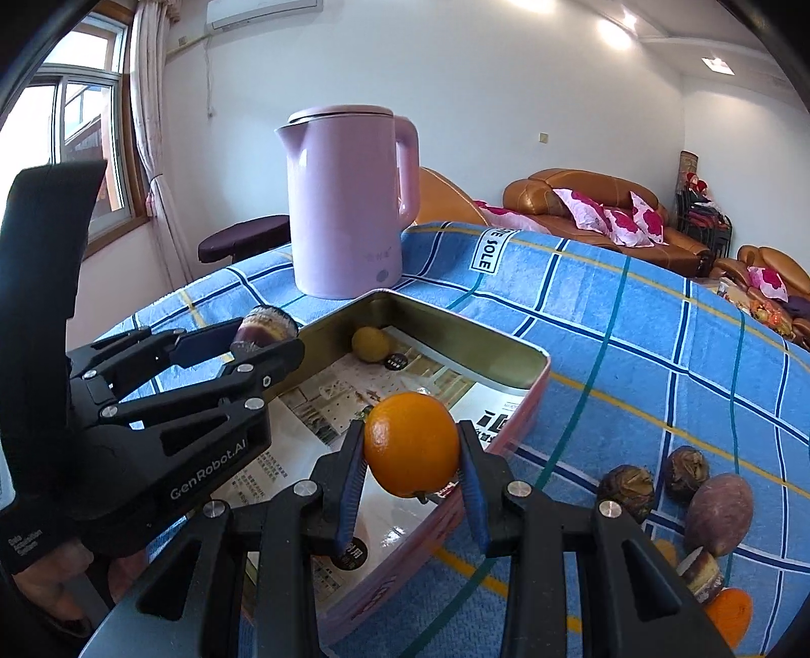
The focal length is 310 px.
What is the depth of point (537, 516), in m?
0.061
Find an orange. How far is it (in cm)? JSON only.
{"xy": [411, 444], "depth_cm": 10.0}
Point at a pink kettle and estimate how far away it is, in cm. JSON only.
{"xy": [350, 202], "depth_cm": 28.6}
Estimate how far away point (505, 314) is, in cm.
29.9
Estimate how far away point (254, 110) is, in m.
1.367
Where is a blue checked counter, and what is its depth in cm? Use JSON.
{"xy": [632, 324], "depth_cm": 24.2}
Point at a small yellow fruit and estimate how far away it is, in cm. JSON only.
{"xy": [370, 344], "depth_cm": 23.2}
